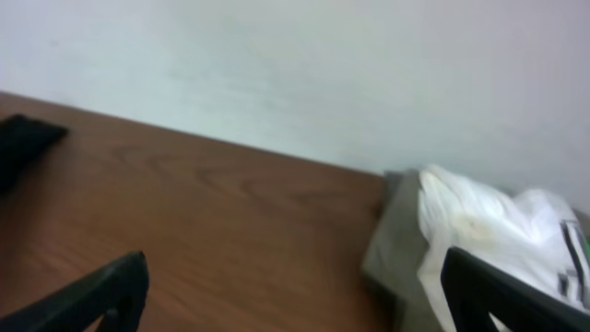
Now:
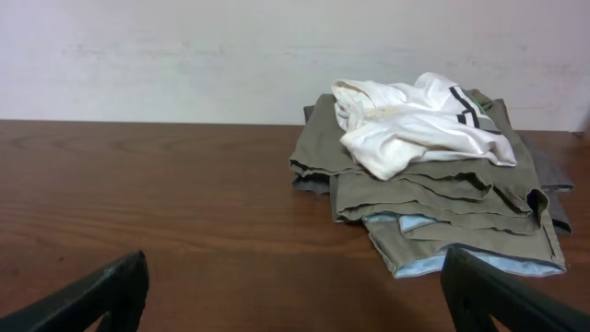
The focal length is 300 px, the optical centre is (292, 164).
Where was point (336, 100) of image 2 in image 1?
[421, 188]
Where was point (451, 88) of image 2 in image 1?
[563, 223]
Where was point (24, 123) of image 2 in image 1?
[124, 124]
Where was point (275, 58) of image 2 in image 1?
[365, 114]
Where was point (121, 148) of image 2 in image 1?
[205, 179]
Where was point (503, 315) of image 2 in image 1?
on the gripper
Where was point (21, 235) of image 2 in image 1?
hidden
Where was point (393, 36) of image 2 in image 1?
[509, 118]
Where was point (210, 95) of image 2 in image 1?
[291, 132]
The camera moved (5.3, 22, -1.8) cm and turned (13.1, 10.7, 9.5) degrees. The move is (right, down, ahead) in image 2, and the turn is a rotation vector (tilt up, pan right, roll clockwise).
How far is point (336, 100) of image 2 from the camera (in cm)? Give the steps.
Same point in image 1: (421, 188)
Lens distortion: small
With the camera's turn undone = (421, 188) rotated by (-13.1, -10.7, -9.5) degrees = (370, 239)
Disparity in y = 239 − 100 = 139 px
Pixels from centre = 239 − 164 = 75 px
Depth = (focal length × move down − pixels from centre × move ahead) / disparity = (300 × 22 − 75 × (-1.8)) / 139 = (6600 − (-135)) / 139 = 6735 / 139 = 48.5 cm
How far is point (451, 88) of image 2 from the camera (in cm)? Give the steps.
Same point in image 1: (563, 223)
Lens distortion: small
With the camera's turn undone = (563, 223) rotated by (-13.1, -10.7, -9.5) degrees = (496, 246)
Disparity in y = 246 − 88 = 158 px
Pixels from centre = 246 − 164 = 82 px
Depth = (focal length × move down − pixels from centre × move ahead) / disparity = (300 × 22 − 82 × (-1.8)) / 158 = (6600 − (-147.6)) / 158 = 6747.6 / 158 = 42.7 cm
